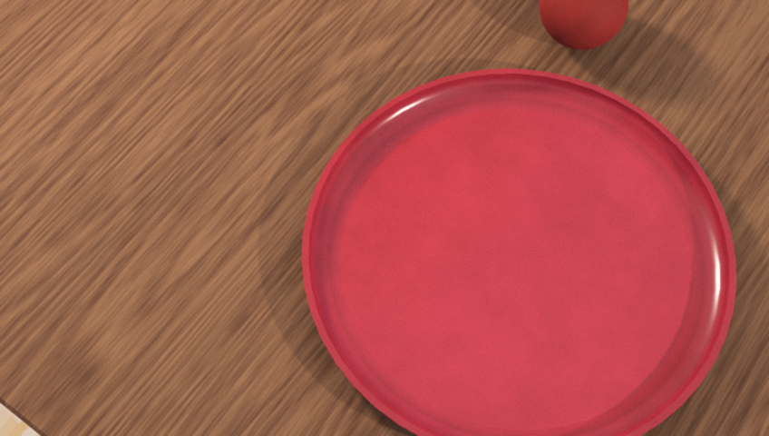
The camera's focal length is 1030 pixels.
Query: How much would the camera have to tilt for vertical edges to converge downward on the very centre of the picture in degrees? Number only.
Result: 27
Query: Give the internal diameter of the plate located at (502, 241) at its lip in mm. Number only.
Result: 243
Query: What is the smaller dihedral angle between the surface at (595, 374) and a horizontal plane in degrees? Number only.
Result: 0
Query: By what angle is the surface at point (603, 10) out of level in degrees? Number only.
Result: 48
